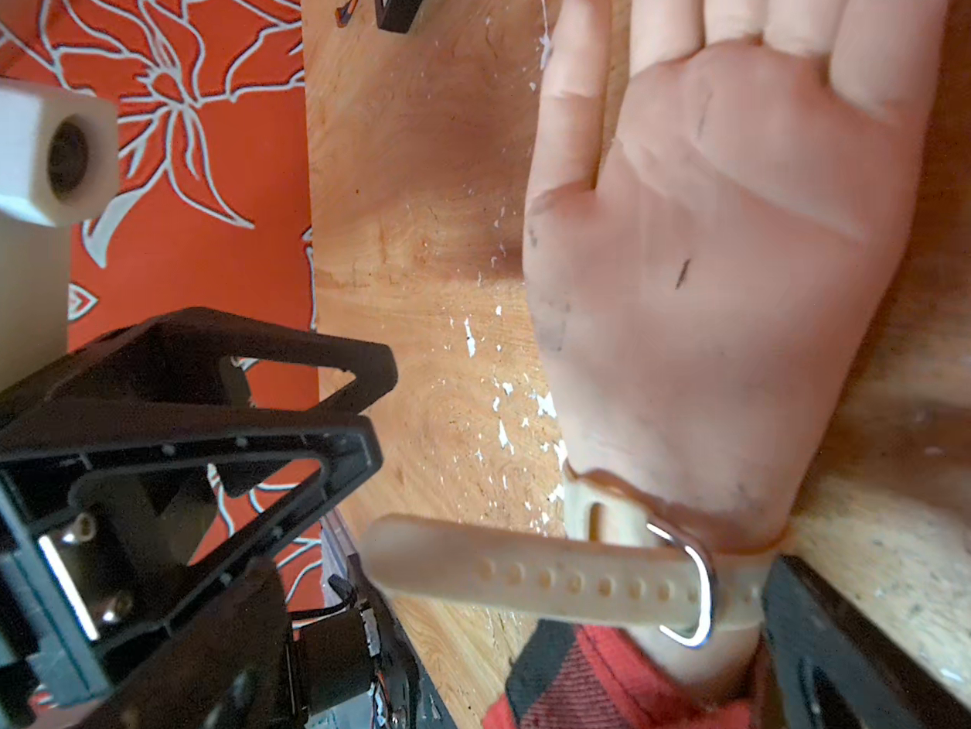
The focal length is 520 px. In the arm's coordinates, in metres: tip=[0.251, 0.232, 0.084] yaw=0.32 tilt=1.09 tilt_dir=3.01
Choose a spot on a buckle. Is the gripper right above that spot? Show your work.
Buckle: pixel (705, 576)
Where the gripper would land: (571, 572)
Gap right in the image ~ 0.009 m
Gap up in the image ~ -0.003 m
Image right, in the arm's axes = (cos(yaw), sin(yaw)) = (cos(0.32), sin(0.32)) = (0.949, 0.315)
Image up, in the arm's axes = (-sin(yaw), cos(yaw)) = (-0.315, 0.949)
Move = gap right * image right + gap up * image up = 0.009 * (0.949, 0.315) + (-0.003) * (-0.315, 0.949) = (0.009, 0.000) m
Target = tip + move = (0.251, 0.232) + (0.009, 0.000) = (0.260, 0.232) m
Distance to move = sqrt(0.009**2 + 0.000**2) = 0.009 m
Lined up (within 0.02 m)? 0.009 < 0.02, so yes
